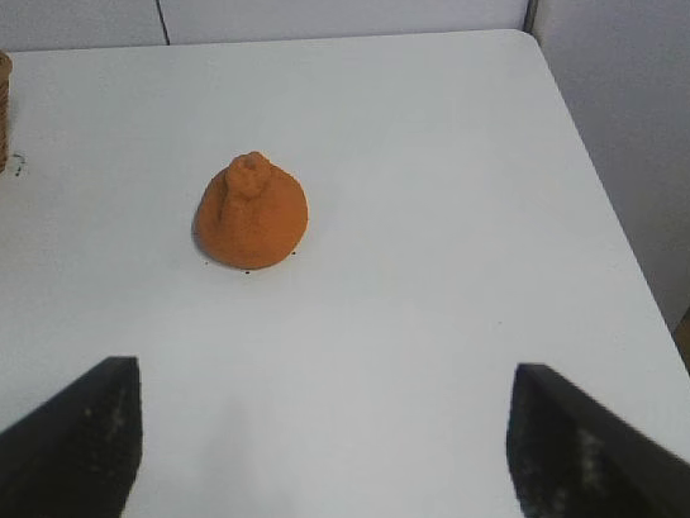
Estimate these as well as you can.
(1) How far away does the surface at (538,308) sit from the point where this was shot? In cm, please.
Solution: Estimated at 44.6 centimeters.
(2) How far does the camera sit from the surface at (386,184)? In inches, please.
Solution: Estimated at 21.0 inches.
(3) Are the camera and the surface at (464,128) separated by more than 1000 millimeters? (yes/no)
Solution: no
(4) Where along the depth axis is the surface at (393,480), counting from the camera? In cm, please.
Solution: The camera is 36.5 centimeters from the surface at (393,480).
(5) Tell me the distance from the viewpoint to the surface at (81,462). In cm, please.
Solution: Maybe 9.4 centimeters.
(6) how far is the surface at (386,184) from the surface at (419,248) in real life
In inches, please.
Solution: They're about 3.0 inches apart.
